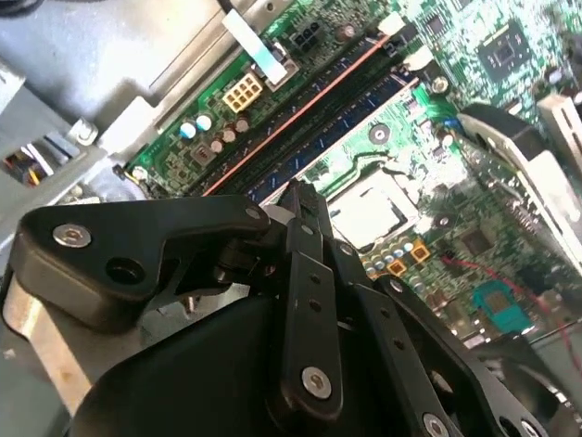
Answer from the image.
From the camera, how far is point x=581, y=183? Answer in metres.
~0.214 metres
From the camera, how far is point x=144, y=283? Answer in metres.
~0.069 metres
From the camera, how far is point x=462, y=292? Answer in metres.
~0.268 metres
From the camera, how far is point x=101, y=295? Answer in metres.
~0.063 metres
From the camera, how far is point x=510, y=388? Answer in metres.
~0.200 metres
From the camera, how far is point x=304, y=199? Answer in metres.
~0.143 metres
